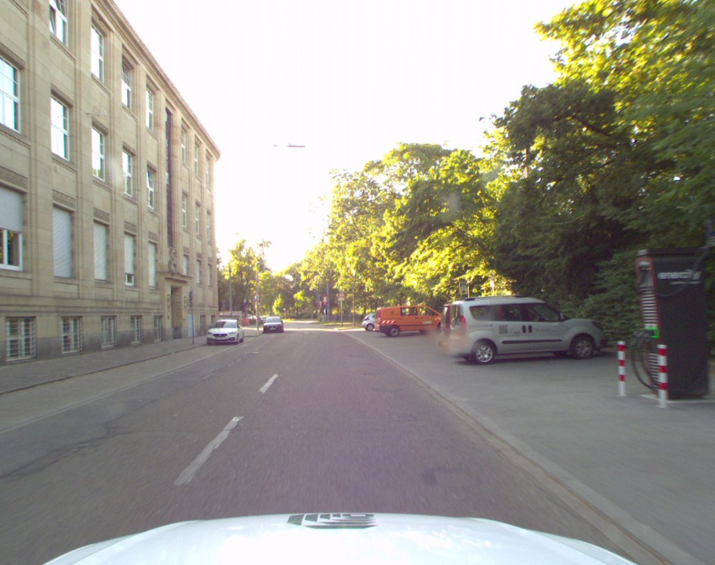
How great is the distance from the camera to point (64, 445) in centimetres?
633

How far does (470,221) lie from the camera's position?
3094 cm

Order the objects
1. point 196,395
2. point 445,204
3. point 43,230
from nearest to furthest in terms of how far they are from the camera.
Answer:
point 196,395 → point 43,230 → point 445,204

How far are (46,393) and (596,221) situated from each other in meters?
16.9

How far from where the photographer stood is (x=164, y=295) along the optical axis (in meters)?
30.5

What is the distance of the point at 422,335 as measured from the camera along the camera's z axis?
31.8 meters

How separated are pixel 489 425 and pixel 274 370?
8.58 metres

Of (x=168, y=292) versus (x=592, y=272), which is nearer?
(x=592, y=272)

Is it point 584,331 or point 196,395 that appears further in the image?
point 584,331

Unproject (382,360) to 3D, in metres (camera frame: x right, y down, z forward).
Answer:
(0.76, 2.58, 17.56)

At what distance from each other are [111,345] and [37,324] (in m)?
6.26

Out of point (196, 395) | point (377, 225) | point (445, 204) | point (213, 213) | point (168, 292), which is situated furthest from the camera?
point (377, 225)

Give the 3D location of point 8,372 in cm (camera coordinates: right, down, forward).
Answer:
(-980, 248, 1404)

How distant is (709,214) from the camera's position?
37.7 feet

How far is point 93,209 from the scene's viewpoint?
22.3 metres

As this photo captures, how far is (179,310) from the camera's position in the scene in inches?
1331

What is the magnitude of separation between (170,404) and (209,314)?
3310cm

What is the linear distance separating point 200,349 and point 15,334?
9.38 metres

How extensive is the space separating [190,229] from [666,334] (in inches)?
1325

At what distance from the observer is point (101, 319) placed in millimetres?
22275

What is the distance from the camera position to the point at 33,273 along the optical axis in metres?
17.5

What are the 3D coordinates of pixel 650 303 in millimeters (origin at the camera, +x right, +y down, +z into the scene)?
(4582, 348, 8685)

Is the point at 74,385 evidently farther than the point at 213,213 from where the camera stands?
No
